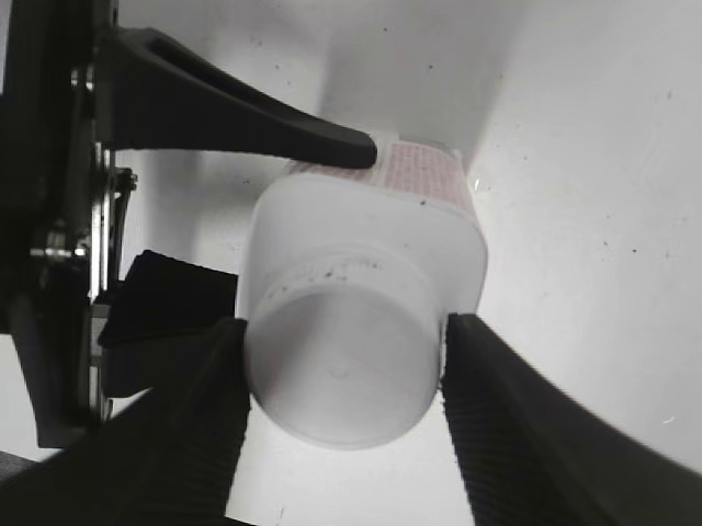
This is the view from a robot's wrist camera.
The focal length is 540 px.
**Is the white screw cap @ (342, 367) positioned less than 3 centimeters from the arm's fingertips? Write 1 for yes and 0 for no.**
1

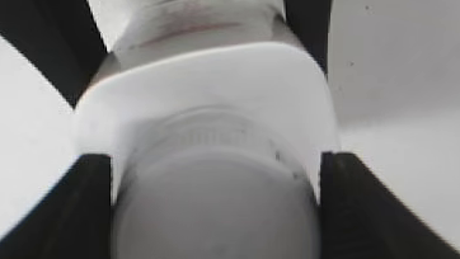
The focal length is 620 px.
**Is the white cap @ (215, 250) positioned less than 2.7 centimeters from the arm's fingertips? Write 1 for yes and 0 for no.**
1

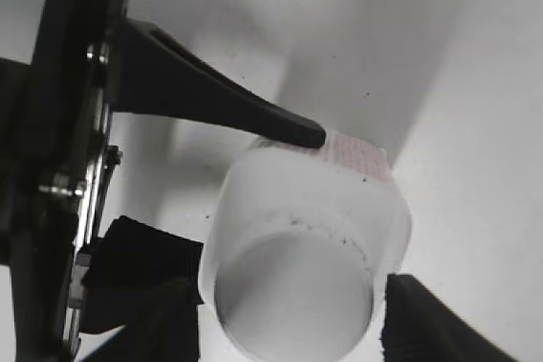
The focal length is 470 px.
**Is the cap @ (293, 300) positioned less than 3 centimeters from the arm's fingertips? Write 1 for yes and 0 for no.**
1

